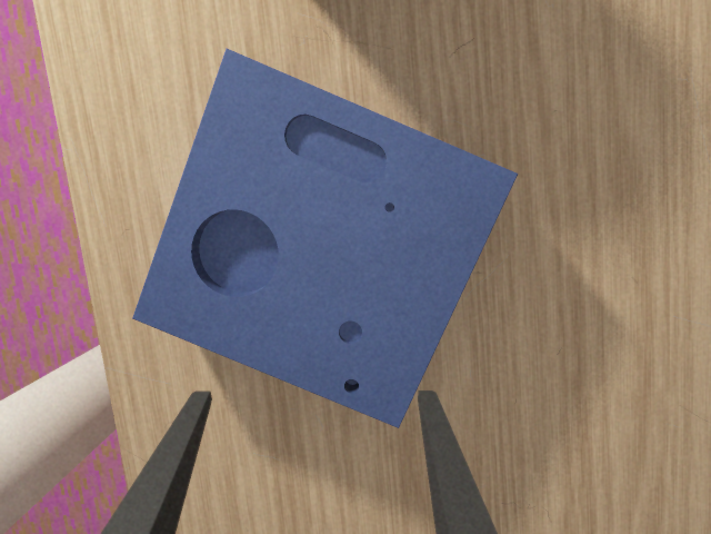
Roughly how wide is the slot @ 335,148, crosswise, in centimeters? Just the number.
2.0

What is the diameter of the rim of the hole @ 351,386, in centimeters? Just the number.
0.8

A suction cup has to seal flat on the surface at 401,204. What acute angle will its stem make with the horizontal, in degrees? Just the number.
90

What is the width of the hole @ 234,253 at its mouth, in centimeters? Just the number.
4.5

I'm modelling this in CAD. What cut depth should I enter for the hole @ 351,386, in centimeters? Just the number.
1.1

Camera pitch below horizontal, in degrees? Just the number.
81

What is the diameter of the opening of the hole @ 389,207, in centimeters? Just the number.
0.5

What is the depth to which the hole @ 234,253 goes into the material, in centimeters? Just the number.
1.1

